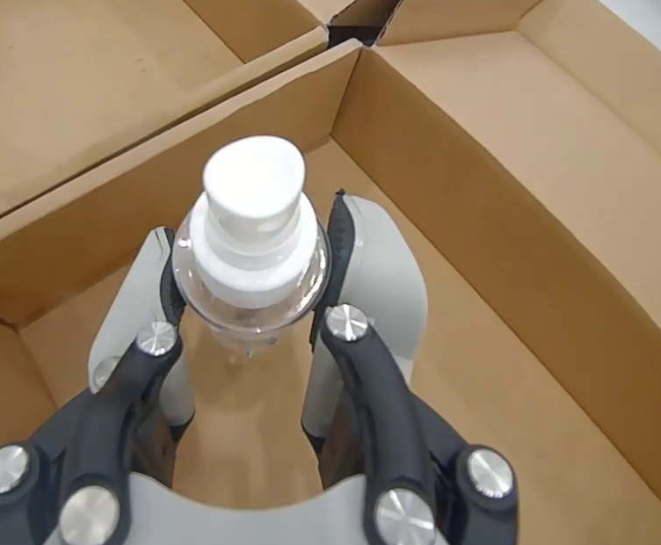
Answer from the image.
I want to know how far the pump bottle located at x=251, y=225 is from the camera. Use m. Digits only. 0.079
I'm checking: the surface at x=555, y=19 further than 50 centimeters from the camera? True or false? false
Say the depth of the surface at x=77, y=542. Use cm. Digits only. 5.2
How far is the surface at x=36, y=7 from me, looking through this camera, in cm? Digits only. 23.8
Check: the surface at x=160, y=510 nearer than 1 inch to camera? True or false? false
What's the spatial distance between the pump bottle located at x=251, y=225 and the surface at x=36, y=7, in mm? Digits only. 298
